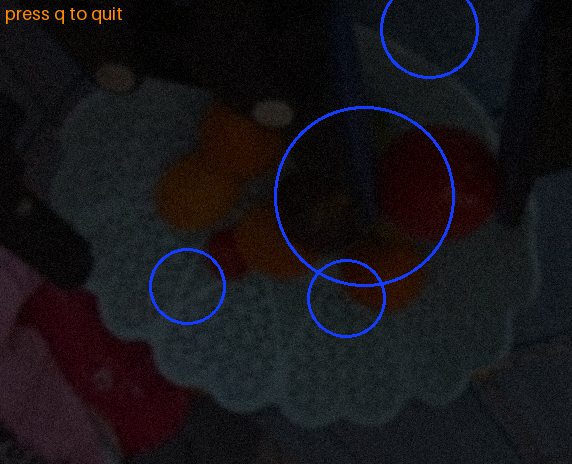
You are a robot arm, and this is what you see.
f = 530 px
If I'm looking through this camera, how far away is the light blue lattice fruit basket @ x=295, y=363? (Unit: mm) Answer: about 292 mm
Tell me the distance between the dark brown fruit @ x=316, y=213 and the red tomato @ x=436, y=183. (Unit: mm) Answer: about 111 mm
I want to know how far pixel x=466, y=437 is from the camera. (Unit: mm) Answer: about 327 mm
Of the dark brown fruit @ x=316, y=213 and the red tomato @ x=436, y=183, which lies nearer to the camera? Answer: the red tomato
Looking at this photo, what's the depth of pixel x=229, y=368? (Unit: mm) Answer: about 293 mm
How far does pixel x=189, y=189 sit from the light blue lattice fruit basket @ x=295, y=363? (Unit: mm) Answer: about 119 mm
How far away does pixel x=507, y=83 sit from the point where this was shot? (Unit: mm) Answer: about 199 mm
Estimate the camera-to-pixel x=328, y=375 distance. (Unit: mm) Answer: about 285 mm
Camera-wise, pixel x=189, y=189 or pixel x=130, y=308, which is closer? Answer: pixel x=189, y=189
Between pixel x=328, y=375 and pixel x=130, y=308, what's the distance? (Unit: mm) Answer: about 117 mm
